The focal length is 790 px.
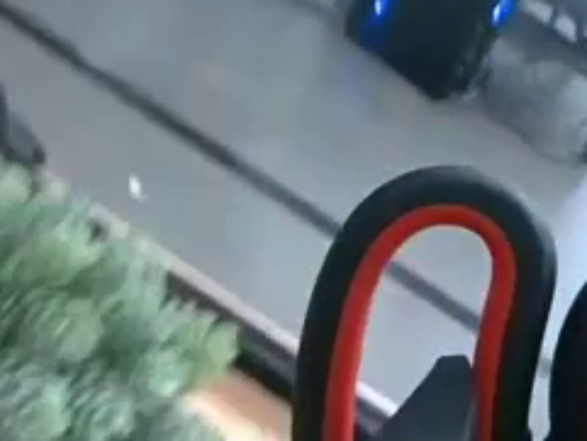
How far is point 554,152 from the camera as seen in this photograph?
9.262 feet

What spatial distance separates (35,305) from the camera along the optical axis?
249 mm

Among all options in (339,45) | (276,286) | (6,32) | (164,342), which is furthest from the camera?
(339,45)

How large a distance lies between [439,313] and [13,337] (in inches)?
68.16

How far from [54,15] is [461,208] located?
235.4cm

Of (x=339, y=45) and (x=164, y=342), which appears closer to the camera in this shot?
(x=164, y=342)

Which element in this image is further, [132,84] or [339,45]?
[339,45]

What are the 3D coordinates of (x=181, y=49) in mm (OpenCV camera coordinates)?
(-300, -484, 2404)

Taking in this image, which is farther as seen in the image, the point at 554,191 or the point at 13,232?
the point at 554,191

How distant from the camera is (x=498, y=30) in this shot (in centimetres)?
275.8

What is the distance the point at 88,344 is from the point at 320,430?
0.156m

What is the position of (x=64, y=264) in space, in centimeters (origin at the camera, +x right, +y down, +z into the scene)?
(-6.8, 1.4, 26.4)

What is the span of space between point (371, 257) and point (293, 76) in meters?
2.477

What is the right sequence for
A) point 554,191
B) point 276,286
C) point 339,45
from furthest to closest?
1. point 339,45
2. point 554,191
3. point 276,286

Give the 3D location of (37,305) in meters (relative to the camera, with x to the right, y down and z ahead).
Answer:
(-0.071, 0.025, 0.249)

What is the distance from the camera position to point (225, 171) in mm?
2041

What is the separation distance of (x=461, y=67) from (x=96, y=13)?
45.97 inches

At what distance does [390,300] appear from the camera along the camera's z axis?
1888 millimetres

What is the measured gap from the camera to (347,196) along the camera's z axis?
2.145m

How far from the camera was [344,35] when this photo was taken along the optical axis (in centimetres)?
288.6

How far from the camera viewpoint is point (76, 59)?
217.5 centimetres

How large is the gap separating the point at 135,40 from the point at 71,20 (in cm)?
16.1

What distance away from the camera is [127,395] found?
0.252 m
